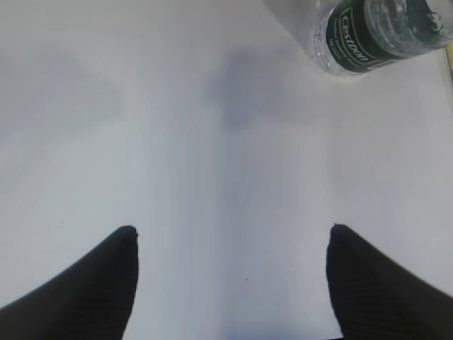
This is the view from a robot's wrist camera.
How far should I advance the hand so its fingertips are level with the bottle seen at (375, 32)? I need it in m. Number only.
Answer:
0.135
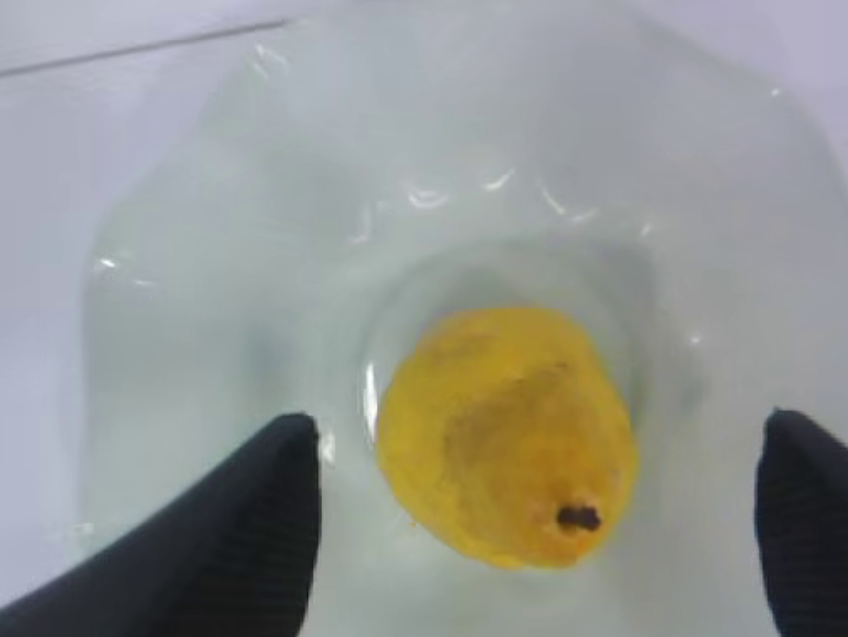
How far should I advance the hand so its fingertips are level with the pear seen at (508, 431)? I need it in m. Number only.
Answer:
0.070
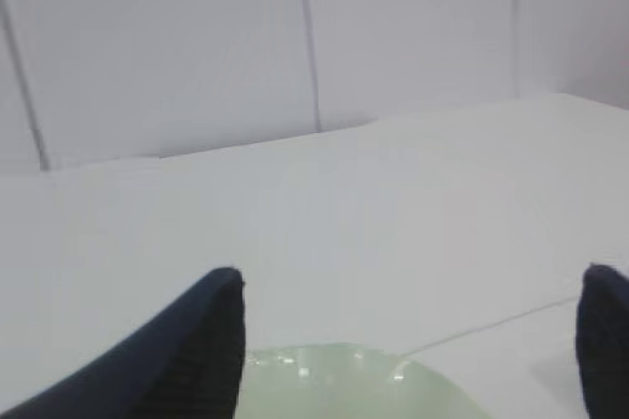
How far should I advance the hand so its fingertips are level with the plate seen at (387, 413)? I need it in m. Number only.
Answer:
0.168
